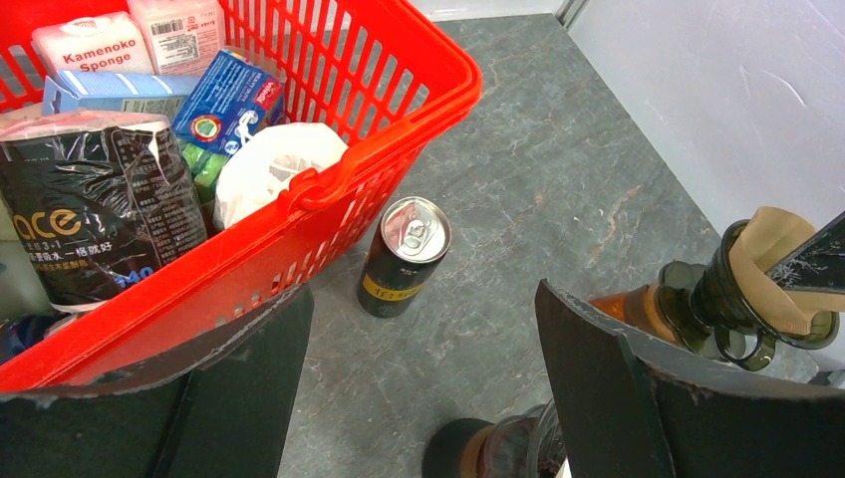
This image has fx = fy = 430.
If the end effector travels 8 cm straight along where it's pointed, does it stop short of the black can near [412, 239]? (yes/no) Yes
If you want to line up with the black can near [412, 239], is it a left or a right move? Left
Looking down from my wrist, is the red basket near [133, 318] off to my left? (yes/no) Yes
